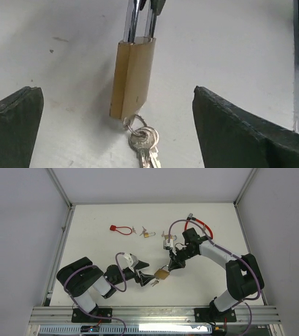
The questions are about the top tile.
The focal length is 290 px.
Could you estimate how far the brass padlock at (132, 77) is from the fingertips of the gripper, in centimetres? It's 4.2 cm.
